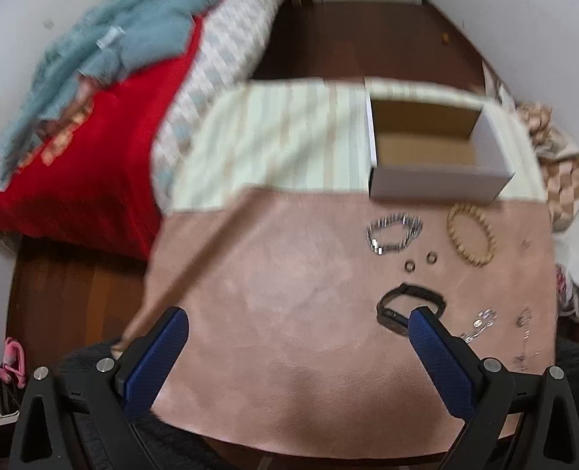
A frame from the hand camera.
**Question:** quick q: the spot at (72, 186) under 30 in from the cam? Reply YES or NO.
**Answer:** YES

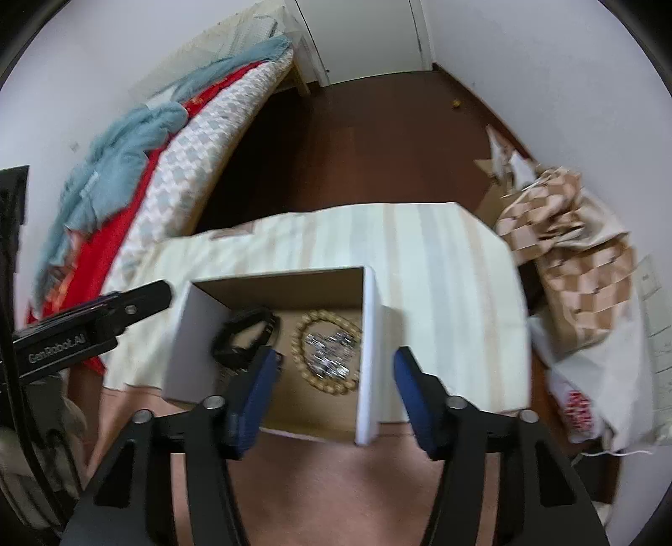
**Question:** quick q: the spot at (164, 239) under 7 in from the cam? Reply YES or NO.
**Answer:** NO

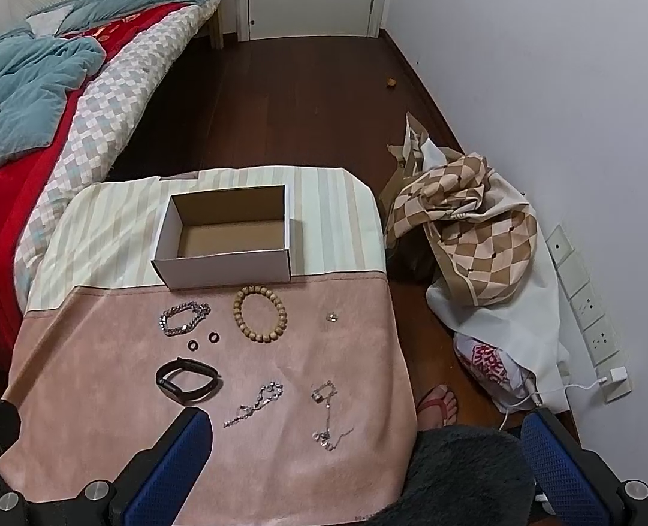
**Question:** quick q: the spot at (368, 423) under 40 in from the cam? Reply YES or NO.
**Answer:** YES

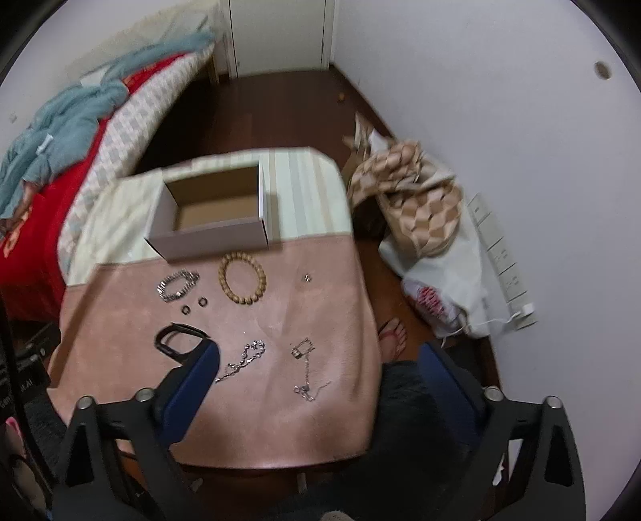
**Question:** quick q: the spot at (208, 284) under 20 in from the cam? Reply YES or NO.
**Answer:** YES

